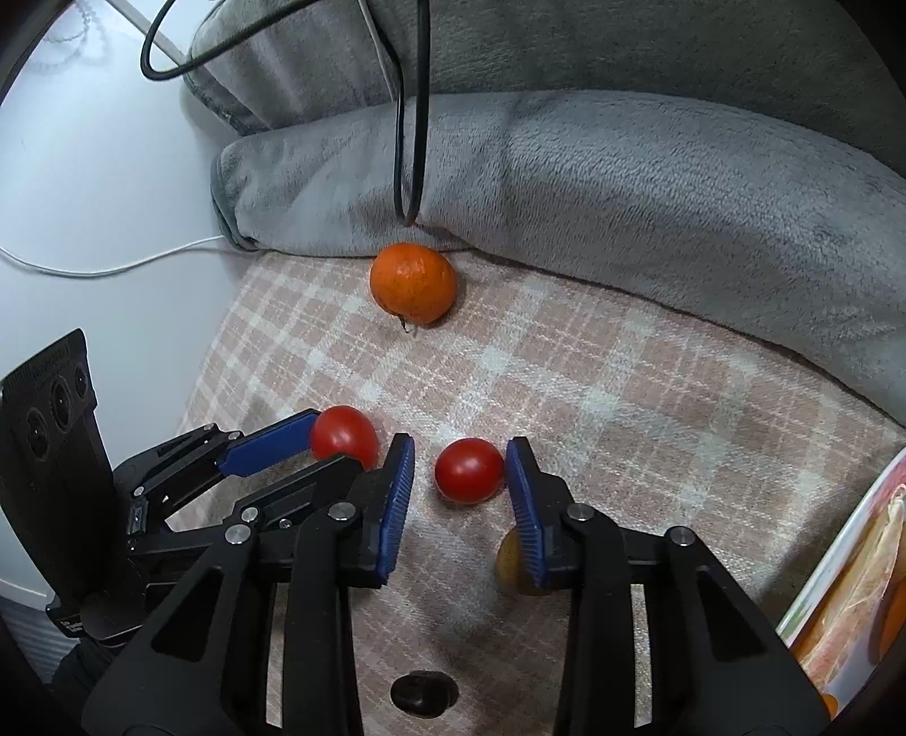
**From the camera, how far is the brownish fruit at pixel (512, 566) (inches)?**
3.7 inches from the camera.

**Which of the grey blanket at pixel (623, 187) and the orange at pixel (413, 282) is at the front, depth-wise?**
The grey blanket is nearer the lens.

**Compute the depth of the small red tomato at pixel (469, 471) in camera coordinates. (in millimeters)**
Depth: 115 millimeters.

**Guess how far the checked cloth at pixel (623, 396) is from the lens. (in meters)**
Depth: 0.121 meters.

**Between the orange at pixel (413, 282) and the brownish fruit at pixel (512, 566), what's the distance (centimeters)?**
That's roughly 11.5 centimeters.

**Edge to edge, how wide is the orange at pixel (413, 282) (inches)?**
I'd put it at 1.6 inches.

